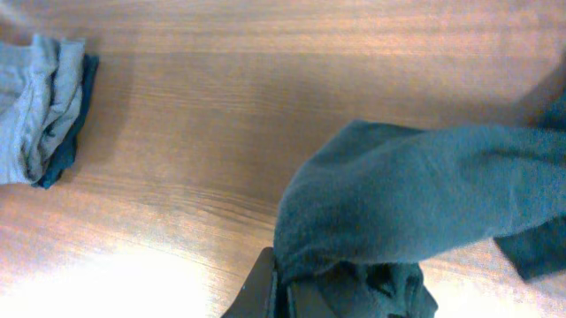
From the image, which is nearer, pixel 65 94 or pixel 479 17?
pixel 479 17

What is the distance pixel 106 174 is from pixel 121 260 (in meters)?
0.15

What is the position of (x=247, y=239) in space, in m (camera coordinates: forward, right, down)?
(0.399, -0.046, 0.113)

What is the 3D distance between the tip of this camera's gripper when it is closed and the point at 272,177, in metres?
0.32

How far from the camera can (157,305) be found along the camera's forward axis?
1.353 ft

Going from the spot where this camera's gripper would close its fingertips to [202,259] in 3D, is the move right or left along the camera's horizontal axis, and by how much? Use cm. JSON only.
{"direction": "left", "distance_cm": 11.3}

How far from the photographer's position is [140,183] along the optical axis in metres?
0.48

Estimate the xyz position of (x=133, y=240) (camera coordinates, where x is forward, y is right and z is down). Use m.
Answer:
(0.452, -0.232, 0.130)

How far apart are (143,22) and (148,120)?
0.23 meters

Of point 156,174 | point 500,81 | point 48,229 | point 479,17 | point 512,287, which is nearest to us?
point 512,287

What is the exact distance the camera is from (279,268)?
82 mm

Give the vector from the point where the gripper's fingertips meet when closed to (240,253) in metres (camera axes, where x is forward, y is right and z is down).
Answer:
(0.302, -0.055, 0.096)

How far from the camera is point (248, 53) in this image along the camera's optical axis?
18.94 inches

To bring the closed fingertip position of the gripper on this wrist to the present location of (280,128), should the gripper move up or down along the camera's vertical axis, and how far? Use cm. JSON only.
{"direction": "up", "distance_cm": 8.0}

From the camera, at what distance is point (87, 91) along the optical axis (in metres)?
0.55

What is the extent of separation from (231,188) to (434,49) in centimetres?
34.7

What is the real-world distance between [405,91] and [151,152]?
409 mm

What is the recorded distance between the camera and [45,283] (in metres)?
0.48

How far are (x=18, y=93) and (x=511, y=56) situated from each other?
2.536ft

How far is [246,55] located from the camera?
48.2 centimetres

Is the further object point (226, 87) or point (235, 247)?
point (226, 87)

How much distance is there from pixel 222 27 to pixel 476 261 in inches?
20.28

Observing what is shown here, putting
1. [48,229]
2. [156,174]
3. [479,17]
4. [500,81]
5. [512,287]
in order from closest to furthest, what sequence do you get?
[512,287] → [500,81] → [479,17] → [156,174] → [48,229]

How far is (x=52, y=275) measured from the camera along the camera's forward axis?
481 mm

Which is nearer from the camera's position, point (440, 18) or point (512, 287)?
point (512, 287)

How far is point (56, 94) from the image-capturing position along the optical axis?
48.1cm

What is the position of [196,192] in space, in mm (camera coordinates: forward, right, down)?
(442, -129, 52)
